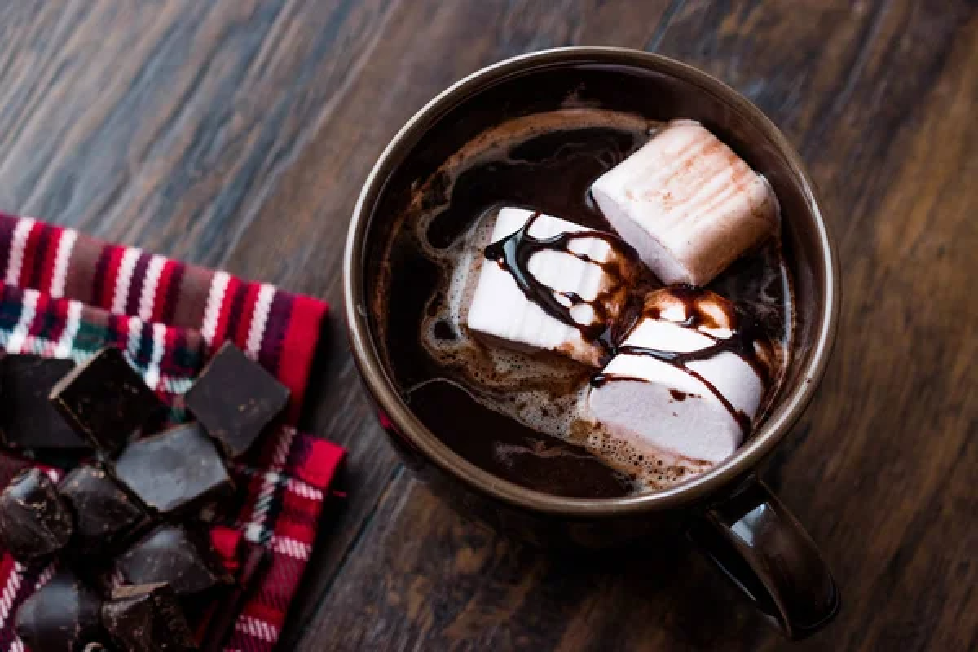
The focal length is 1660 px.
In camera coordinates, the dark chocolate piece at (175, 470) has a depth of 37 centimeters.
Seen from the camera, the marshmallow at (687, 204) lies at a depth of 32 centimeters.
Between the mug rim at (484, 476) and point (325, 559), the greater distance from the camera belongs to point (325, 559).
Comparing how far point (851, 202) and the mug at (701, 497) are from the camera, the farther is point (851, 202).
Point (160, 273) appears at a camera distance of 38 centimeters.
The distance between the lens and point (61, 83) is 40 centimeters.
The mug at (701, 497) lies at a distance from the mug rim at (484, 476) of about 4 centimeters.
